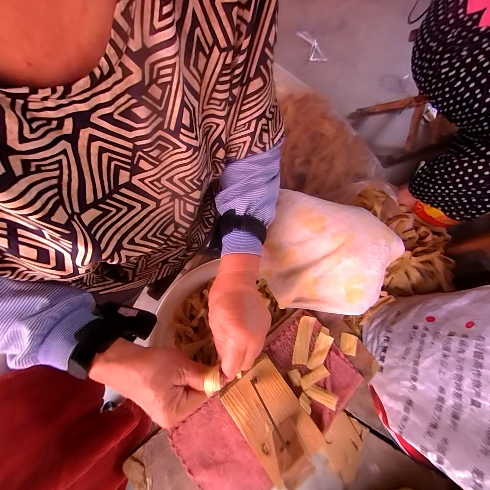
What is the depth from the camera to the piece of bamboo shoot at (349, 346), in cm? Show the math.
Edges: (350, 334), (347, 355)
Actual size parallel to the image plane ≈ 3.7 cm
Size in pixels = √((350 - 347)² + (355 - 334)²) = 21 px
Focal length ≈ 210 px
Distance = focal length · actual size / size in pixels = 210 · 3.7 / 21 = 37.0 cm
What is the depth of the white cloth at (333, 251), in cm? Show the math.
Edges: (271, 224), (400, 256)
Actual size parallel to the image plane ≈ 21.6 cm
Size in pixels = √((400 - 271)² + (256 - 224)²) = 133 px
Distance = focal length · actual size / size in pixels = 210 · 21.6 / 133 = 34.1 cm
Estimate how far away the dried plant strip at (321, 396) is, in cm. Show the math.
Edges: (305, 389), (336, 406)
Actual size parallel to the image plane ≈ 5.4 cm
Size in pixels = √((336 - 305)² + (406 - 389)²) = 35 px
Distance = focal length · actual size / size in pixels = 210 · 5.4 / 35 = 32.4 cm
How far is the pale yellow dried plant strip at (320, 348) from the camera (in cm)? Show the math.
Edges: (327, 335), (312, 370)
Actual size parallel to the image plane ≈ 6.2 cm
Size in pixels = √((327 - 312)² + (370 - 335)²) = 38 px
Distance = focal length · actual size / size in pixels = 210 · 6.2 / 38 = 34.3 cm
